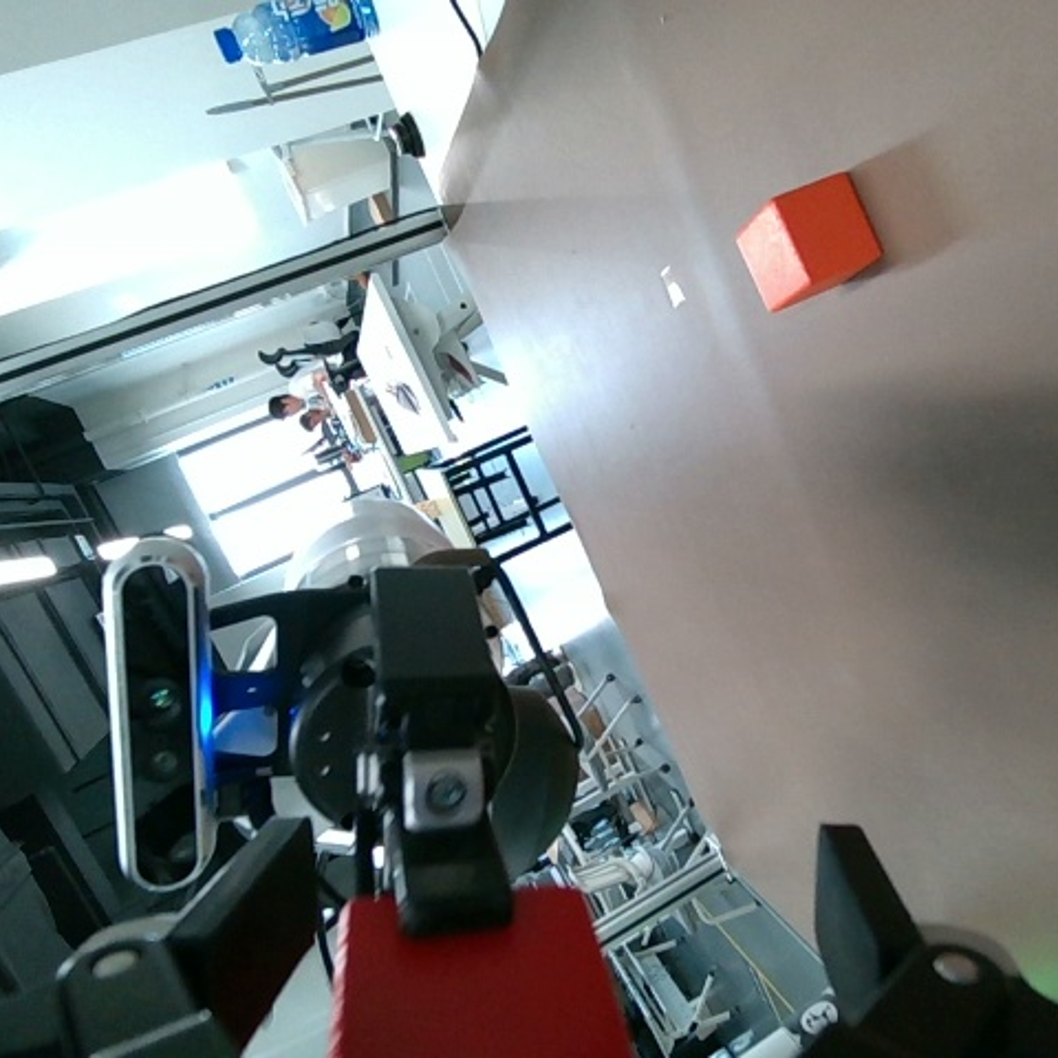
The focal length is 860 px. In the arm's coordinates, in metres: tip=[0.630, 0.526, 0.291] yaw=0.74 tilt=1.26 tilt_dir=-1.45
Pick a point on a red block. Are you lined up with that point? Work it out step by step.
Red block: at (472, 988)
Where the gripper would land if lowered straight down: (575, 842)
Gap right in the picture ≈ 0.016 m, after correcting for the viewing angle (in raw pixels, the point is left of the landing spot)
Gap up in the picture ≈ 0.016 m, after correcting for the viewing angle (in raw pixels, the point is below the landing spot)
Picture right, in the arm's axes = (cos(yaw), sin(yaw)) = (cos(0.74), sin(0.74)) = (0.738, 0.674)
Picture up, in the arm's axes = (-sin(yaw), cos(yaw)) = (-0.674, 0.738)
Move = gap right · picture right + gap up · picture up = 0.016 · (0.738, 0.674) + 0.016 · (-0.674, 0.738) = (0.001, 0.023) m
Goal = tip + move = (0.630, 0.526) + (0.001, 0.023) = (0.631, 0.549) m
Length of the move = √(0.001² + 0.023²) = 0.023 m
Lined up (within 0.02 m)? 0.023 ≥ 0.02, so no
